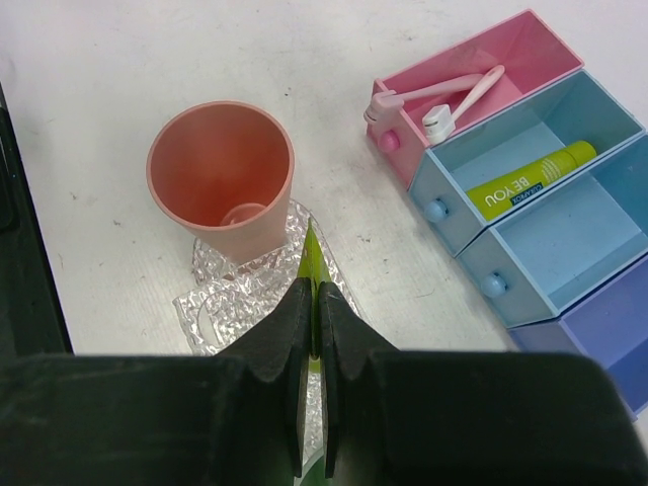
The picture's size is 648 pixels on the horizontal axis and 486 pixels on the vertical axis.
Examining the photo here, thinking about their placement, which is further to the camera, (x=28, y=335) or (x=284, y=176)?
(x=28, y=335)

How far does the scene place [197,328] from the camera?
0.335 m

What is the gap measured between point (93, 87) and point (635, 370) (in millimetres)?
552

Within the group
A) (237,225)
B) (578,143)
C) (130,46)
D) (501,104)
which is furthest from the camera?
(130,46)

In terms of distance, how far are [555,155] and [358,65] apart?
0.699 ft

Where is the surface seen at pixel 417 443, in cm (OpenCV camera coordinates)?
(0.7, 1.5, 2.9)

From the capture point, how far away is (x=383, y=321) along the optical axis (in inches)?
13.34

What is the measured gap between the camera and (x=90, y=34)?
0.432 metres

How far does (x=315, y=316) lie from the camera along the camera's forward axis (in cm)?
13.0

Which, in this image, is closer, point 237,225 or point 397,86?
point 237,225

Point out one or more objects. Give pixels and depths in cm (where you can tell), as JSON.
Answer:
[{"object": "pink cup", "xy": [223, 182], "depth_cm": 32.1}, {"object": "yellow-green toothpaste tube", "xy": [312, 255], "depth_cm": 14.8}, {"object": "clear bumpy tray", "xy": [218, 304]}]

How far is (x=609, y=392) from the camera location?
0.104 feet

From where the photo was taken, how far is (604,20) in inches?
17.41

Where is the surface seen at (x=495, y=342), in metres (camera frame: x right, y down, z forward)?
(0.146, 0.085, 0.334)

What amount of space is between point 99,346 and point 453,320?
11.77 inches

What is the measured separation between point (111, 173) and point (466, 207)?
0.323 meters

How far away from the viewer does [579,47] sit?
431mm

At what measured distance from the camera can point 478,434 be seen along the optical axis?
30mm
